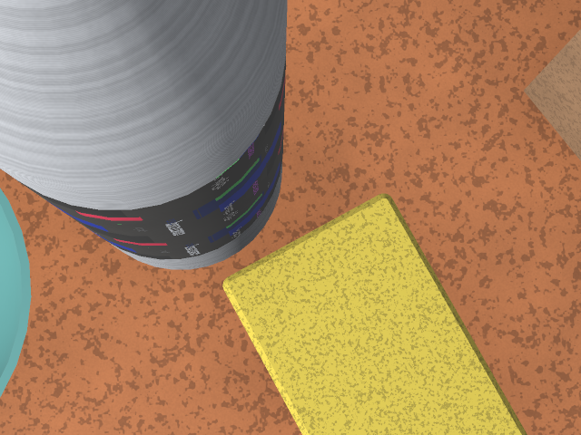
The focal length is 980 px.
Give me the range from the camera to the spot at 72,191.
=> 19.4 cm
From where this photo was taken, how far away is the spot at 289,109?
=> 37.4 cm
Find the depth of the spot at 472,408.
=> 32.1 cm
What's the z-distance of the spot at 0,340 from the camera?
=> 34.4 cm
